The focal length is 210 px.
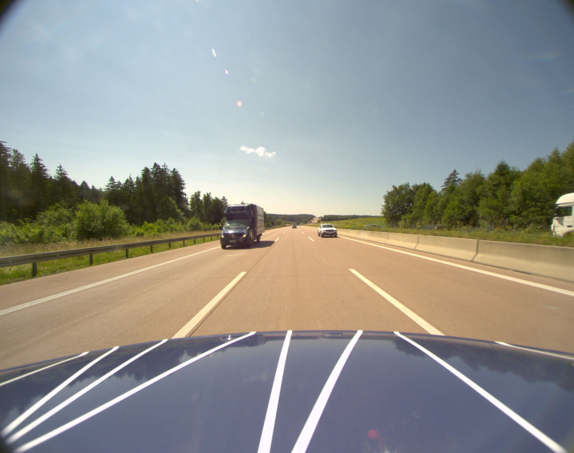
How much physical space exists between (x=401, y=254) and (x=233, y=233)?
1009 cm

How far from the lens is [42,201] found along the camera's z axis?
7718 centimetres

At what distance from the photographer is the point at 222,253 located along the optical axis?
12559 millimetres

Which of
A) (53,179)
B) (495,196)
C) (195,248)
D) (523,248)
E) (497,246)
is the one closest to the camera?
(523,248)

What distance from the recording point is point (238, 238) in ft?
45.8

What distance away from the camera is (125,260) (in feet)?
36.9

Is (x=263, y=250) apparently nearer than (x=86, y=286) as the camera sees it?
No

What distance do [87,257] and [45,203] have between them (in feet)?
343

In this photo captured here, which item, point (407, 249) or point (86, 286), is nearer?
point (86, 286)

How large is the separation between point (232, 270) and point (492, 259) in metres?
8.95

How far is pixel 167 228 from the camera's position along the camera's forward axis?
2247 inches

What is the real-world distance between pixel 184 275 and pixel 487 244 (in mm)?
10506

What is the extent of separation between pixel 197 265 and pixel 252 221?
7492 millimetres

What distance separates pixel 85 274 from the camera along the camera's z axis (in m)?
7.93

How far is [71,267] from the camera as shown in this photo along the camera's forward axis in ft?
29.7

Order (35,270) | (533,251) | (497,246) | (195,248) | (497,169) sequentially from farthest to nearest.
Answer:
1. (497,169)
2. (195,248)
3. (35,270)
4. (497,246)
5. (533,251)

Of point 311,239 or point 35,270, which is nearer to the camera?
point 35,270

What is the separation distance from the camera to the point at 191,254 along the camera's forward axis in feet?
41.9

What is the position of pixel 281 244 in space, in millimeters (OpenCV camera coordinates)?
(-482, 1491, 17648)

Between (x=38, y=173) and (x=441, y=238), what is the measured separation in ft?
383

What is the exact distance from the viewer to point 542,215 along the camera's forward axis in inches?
1157

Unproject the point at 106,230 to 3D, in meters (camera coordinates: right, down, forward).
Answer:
(-23.28, 0.51, 27.10)

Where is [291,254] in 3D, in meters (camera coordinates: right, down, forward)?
(0.21, 1.54, 11.40)
